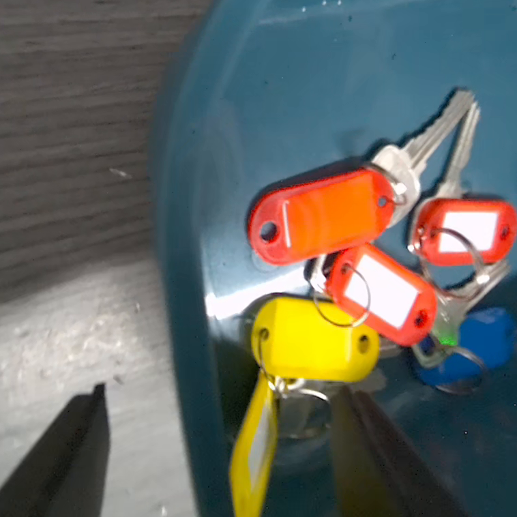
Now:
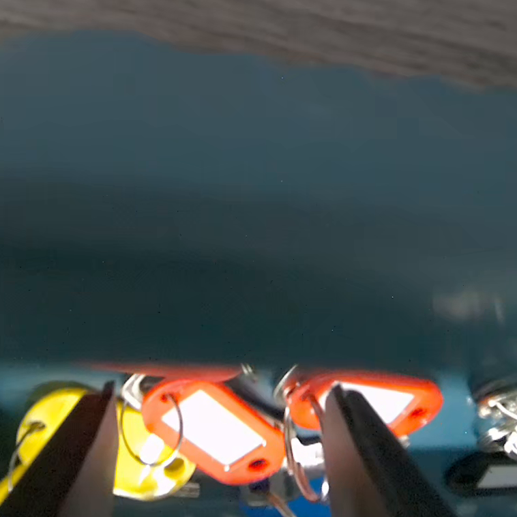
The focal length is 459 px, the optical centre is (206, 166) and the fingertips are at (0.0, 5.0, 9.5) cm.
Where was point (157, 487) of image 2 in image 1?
[359, 367]
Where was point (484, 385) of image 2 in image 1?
out of view
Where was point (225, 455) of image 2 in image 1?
[395, 318]
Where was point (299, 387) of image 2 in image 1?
[425, 227]
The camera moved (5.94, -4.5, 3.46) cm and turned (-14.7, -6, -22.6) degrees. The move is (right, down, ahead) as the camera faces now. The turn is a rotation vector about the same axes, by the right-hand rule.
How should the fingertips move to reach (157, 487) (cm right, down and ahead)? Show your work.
In image 1: (359, 367)
Lens distortion: small
With the camera's turn undone = (359, 367) rotated by (14.7, 6, 22.6) degrees = (334, 293)
Parallax in y = 293 - 487 = -194 px
Pixels from centre = 293 - 166 = 127 px
Depth = (focal length * move down - pixels from centre * move ahead) / parallax = (459 * (-4.5) - 127 * 3.46) / (-194) = (-2065.5 - 439.42) / (-194) = -2504.92 / (-194) = 12.9 cm
Right of the camera: about -1.4 cm
Down from the camera: about 8.5 cm
Offset = (right, down, depth) - fingertips = (-1.4, 8.5, 12.9) - (0.0, 5.0, 9.5) = (-1.4, 3.5, 3.4) cm
Between the fingers? no
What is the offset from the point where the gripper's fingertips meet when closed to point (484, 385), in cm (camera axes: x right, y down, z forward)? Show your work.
In image 1: out of view, so can't triangulate
Depth: about 12.9 cm
Right of the camera: about 7.8 cm
Down from the camera: about 5.8 cm
Offset = (right, down, depth) - fingertips = (7.8, 5.8, 12.9) - (0.0, 5.0, 9.5) = (7.8, 0.8, 3.4) cm
Between the fingers? no
